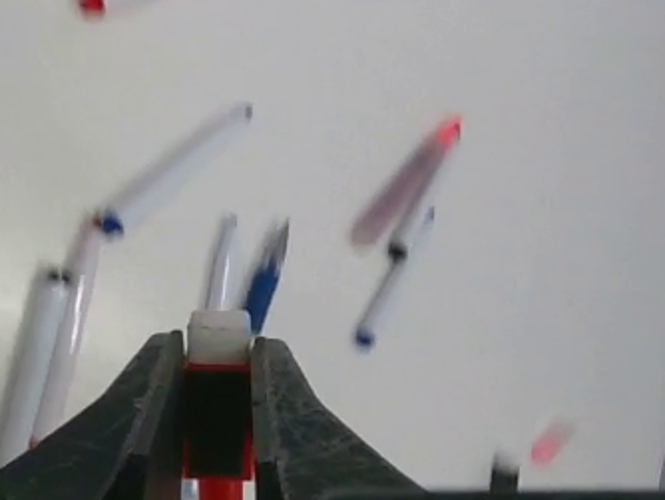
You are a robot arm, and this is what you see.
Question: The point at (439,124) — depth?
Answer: 43.3 cm

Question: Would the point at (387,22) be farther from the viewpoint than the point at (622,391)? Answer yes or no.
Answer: No

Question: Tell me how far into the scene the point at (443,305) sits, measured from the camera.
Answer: 43.9 cm

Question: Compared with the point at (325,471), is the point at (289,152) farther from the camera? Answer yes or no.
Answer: Yes

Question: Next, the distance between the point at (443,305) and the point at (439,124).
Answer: 9.9 cm

